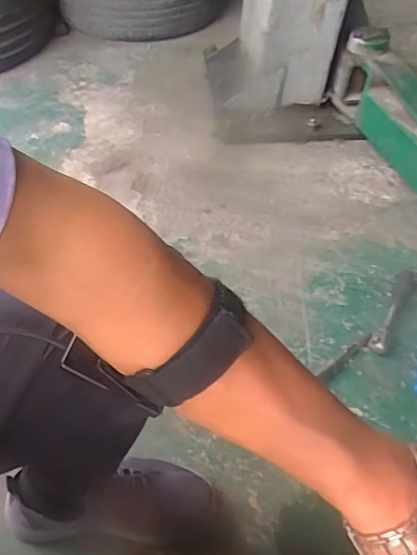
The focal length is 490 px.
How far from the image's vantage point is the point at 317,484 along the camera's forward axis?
258 millimetres

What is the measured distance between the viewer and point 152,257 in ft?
0.754

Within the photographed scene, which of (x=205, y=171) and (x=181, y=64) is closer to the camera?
(x=205, y=171)

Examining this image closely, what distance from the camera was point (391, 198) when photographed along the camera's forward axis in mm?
1114

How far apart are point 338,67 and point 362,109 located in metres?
0.113

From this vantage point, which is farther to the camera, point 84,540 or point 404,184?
point 404,184

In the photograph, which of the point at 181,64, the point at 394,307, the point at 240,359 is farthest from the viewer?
the point at 181,64

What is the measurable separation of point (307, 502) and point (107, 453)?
404 mm

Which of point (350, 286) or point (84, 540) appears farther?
point (350, 286)

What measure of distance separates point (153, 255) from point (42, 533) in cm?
51.3

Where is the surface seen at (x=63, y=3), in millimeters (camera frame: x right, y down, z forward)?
(-445, -844, 1464)

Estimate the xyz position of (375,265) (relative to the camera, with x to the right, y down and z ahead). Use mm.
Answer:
(309, -24, 974)

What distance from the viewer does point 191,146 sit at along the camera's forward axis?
3.811ft

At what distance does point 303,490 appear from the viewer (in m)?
0.690

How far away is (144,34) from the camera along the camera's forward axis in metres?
1.433

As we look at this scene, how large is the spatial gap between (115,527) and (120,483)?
0.167ft

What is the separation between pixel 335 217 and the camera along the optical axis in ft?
3.494

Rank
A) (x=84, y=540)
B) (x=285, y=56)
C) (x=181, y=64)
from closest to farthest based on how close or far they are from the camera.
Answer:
(x=84, y=540) → (x=285, y=56) → (x=181, y=64)

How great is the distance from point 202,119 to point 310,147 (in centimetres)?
26.2

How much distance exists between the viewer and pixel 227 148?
1.151m

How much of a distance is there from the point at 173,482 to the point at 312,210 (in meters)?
0.649

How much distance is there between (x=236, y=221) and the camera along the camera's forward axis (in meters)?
1.031

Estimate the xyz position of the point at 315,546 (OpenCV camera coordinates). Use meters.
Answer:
(0.131, 0.336, 0.645)
